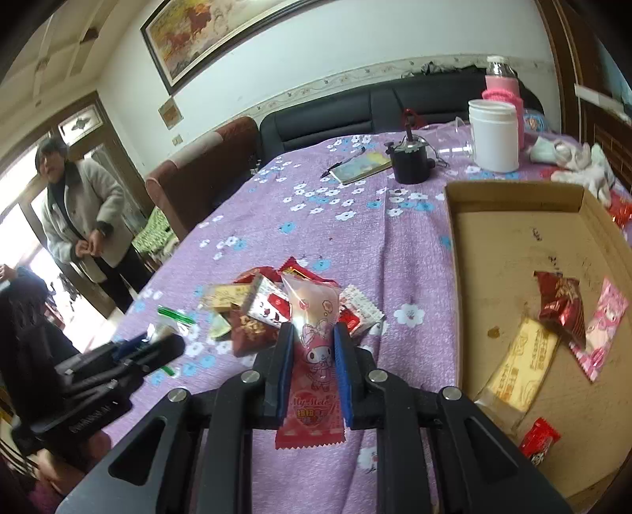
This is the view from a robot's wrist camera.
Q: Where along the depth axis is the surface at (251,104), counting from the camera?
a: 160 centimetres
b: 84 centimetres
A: a
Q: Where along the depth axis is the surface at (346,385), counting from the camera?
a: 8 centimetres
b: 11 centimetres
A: a
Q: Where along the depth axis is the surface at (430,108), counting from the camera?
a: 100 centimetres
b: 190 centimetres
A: a
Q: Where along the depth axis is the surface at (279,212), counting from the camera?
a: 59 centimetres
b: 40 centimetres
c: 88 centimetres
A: b
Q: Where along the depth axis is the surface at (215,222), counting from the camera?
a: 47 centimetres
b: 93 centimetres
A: a
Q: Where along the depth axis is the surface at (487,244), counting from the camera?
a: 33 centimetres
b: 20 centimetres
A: b
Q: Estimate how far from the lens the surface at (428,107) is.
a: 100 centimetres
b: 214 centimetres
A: a
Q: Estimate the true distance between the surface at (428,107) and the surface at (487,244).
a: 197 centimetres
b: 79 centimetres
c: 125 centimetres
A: c
